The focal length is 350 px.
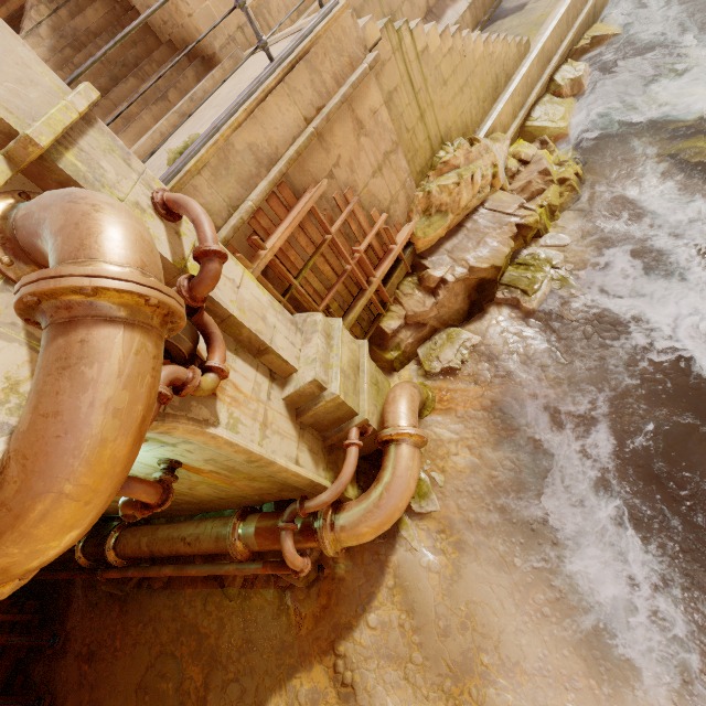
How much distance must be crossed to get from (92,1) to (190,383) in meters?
8.04

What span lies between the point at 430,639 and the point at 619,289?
6.28 metres

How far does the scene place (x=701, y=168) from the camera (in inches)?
259

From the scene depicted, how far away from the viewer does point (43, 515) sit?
1.55 meters

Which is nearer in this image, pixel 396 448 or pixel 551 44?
pixel 396 448

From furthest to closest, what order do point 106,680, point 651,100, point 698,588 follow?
point 651,100 > point 106,680 > point 698,588

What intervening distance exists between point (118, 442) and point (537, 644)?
198 inches

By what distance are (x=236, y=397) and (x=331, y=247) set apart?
9.44 feet

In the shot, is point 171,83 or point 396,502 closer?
point 396,502

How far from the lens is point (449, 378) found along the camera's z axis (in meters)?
6.20

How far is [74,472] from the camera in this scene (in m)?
1.56

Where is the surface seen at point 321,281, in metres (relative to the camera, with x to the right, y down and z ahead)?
(-0.48, -1.10, 5.44)

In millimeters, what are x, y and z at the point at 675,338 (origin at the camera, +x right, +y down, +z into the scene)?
(5070, -234, 5547)

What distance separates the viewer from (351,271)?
5.78 metres

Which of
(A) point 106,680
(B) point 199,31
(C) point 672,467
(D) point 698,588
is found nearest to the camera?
(D) point 698,588

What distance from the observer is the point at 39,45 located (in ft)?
19.4

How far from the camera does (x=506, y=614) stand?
4.32 metres

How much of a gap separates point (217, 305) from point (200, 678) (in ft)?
19.6

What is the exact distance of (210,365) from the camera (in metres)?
2.97

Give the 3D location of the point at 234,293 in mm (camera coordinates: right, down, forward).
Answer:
(-1213, -604, 3611)

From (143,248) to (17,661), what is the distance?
10.6m

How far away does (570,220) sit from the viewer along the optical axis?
7.16m

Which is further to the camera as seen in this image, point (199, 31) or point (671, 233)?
point (671, 233)
